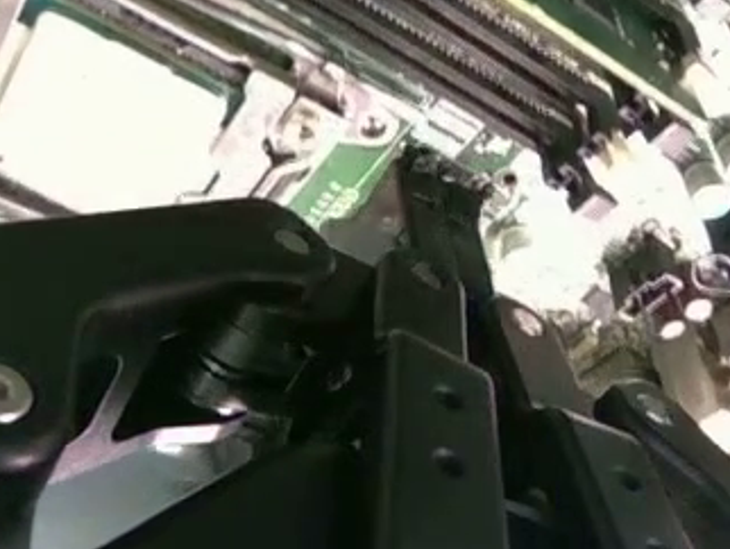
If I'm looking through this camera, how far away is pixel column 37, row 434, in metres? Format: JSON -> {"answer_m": 0.071}
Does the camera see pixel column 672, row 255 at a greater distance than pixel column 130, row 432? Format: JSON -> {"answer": true}
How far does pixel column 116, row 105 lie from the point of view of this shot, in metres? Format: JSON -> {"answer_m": 0.171}
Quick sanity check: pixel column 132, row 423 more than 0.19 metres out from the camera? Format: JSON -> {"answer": false}
